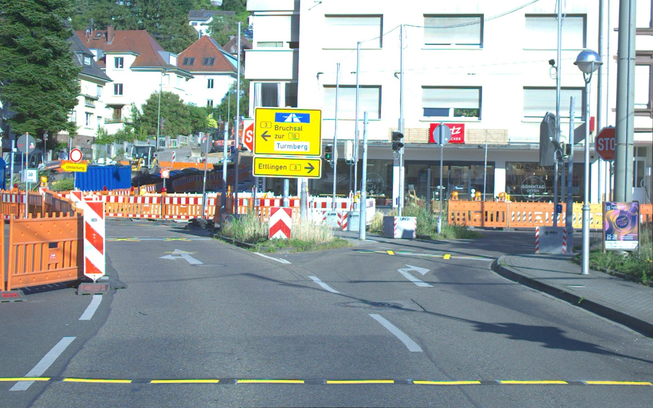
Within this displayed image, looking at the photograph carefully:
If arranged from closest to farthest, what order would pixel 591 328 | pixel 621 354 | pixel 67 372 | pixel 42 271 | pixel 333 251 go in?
pixel 67 372
pixel 621 354
pixel 591 328
pixel 42 271
pixel 333 251

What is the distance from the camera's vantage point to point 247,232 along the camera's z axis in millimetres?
30000

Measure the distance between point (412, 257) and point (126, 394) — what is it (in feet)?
56.2

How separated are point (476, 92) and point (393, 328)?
122 ft

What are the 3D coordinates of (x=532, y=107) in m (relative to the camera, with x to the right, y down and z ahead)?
(8.56, -3.78, 48.05)

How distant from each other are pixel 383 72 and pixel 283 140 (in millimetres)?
20717

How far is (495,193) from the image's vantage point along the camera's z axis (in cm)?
4638

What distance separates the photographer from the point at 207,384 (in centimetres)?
894

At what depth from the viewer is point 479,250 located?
1111 inches

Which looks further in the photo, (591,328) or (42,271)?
(42,271)

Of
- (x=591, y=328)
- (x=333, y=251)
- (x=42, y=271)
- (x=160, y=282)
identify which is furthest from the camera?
(x=333, y=251)

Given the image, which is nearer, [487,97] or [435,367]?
[435,367]

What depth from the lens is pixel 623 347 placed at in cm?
1136

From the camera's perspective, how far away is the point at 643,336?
12.5 meters

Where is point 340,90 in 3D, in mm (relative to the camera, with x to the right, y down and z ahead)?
(682, -4621, 49761)

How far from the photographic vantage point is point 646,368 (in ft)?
33.3

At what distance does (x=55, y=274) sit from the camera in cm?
1598

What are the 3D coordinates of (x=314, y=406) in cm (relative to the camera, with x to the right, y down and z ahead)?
(-7, 144, 822)

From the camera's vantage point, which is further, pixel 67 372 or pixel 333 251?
pixel 333 251

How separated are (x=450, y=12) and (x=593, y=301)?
34651 mm

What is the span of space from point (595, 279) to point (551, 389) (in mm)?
9966

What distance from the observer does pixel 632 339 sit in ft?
39.9

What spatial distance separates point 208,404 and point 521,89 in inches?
1628
